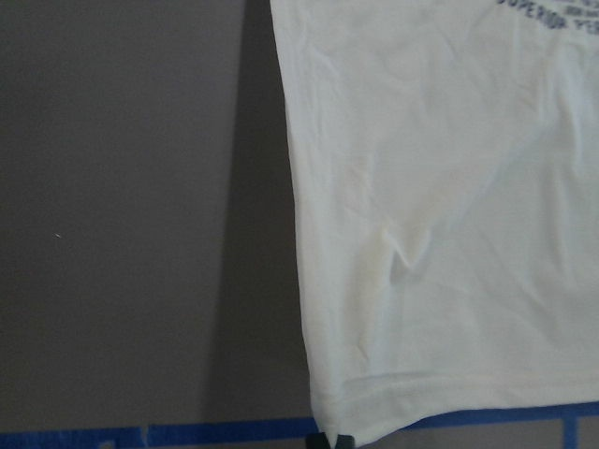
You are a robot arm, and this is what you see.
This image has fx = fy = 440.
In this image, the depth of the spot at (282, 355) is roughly 0.271 m.
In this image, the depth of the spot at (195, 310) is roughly 0.264 m.
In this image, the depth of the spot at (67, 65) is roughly 0.276 m.
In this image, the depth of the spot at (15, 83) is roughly 0.267 m.
